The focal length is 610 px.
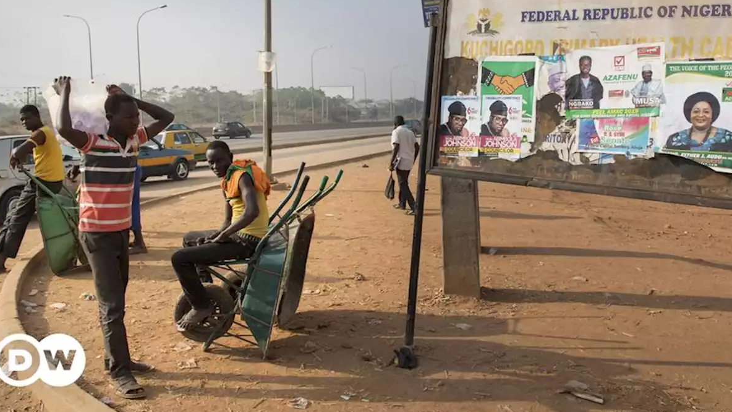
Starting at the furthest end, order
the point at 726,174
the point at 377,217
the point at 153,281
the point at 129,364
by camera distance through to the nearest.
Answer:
the point at 377,217
the point at 153,281
the point at 129,364
the point at 726,174

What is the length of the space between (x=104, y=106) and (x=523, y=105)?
2.63 meters

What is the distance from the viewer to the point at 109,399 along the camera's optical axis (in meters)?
3.68

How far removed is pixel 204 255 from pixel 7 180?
8.18 meters

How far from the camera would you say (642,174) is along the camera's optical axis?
3.48 m

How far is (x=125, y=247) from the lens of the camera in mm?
4009

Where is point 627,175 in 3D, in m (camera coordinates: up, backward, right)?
(0.18, -3.52, 1.51)

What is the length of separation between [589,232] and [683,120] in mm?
5371

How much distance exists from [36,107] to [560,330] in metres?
5.66

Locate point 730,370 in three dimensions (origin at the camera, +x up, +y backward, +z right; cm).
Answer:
(-108, -400, 238)

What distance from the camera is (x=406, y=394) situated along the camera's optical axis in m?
3.69

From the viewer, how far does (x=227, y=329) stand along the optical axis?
4.39 metres

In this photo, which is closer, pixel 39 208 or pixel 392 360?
pixel 392 360

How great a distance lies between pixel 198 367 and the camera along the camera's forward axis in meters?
4.12

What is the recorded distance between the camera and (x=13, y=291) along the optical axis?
5559 mm

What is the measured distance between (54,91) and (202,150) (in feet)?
63.4

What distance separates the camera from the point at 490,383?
12.5ft

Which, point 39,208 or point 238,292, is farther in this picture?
point 39,208

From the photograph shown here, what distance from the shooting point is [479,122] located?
389 cm

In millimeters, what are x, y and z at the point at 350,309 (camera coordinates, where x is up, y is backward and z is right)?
(-891, -5313, -136)

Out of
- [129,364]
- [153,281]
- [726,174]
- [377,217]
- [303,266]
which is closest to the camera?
[726,174]

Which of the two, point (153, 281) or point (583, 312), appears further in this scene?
point (153, 281)

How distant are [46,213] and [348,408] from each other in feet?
14.5
